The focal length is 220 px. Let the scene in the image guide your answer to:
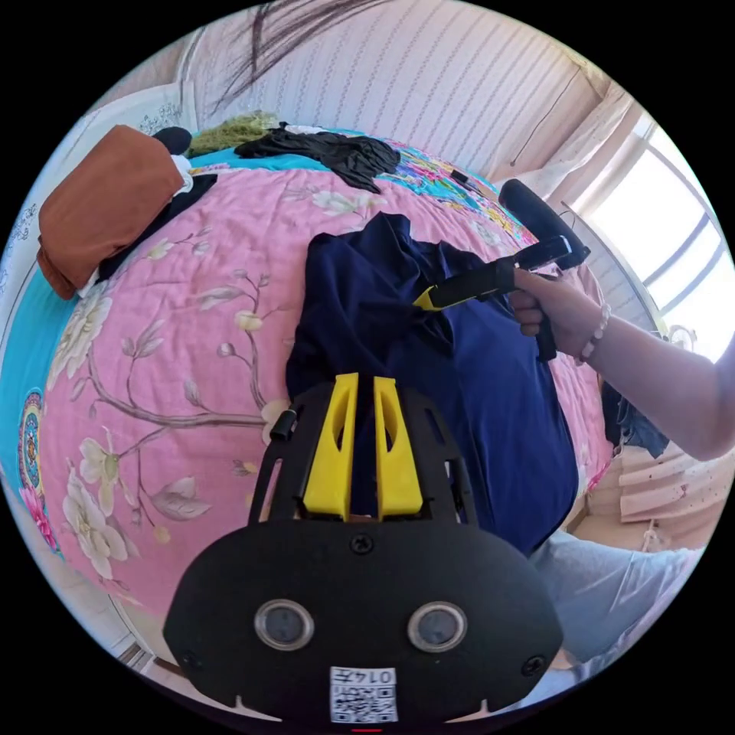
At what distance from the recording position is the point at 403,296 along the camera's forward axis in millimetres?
313

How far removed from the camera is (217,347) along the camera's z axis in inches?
7.98

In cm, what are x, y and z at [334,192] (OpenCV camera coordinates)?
(-9.1, -45.5, 41.8)

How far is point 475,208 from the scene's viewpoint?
0.717 metres

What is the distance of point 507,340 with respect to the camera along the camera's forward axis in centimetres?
36.2

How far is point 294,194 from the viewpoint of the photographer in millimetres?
372

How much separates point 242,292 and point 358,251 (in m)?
0.194

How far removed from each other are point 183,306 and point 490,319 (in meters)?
0.505

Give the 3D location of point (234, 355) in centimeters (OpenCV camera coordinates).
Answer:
(-14.9, -2.1, 20.6)

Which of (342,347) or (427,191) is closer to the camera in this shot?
(342,347)

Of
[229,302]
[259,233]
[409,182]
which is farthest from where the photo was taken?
[409,182]

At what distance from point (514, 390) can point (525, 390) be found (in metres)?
0.036

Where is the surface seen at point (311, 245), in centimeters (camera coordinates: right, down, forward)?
(-9.4, -20.4, 29.6)

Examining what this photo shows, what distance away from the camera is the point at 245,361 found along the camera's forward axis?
20.8 cm

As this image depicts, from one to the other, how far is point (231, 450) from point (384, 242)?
38.2 centimetres

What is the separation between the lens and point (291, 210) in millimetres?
341

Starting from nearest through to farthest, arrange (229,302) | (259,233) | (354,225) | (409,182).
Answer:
(229,302), (259,233), (354,225), (409,182)

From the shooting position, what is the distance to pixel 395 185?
1.799 ft

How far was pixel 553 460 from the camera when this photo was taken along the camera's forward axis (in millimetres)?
292

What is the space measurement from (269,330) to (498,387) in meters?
0.340

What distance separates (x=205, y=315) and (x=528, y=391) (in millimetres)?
515

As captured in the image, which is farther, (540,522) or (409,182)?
(409,182)

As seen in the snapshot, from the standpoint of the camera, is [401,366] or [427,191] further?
[427,191]
